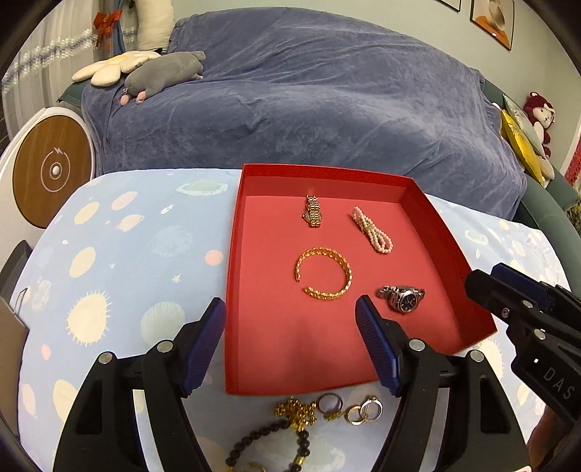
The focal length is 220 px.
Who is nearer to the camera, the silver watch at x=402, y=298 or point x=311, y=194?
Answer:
The nearer one is the silver watch at x=402, y=298.
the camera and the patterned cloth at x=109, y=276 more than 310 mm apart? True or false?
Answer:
False
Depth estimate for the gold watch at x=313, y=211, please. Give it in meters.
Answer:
Somewhere near 0.268 m.
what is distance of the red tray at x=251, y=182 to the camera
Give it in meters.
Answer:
0.271 m or so.
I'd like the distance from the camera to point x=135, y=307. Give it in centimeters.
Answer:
The camera is 17.4 cm from point x=135, y=307.
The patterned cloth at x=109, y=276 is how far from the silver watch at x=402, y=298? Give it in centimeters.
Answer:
About 30.9 cm, straight-line.
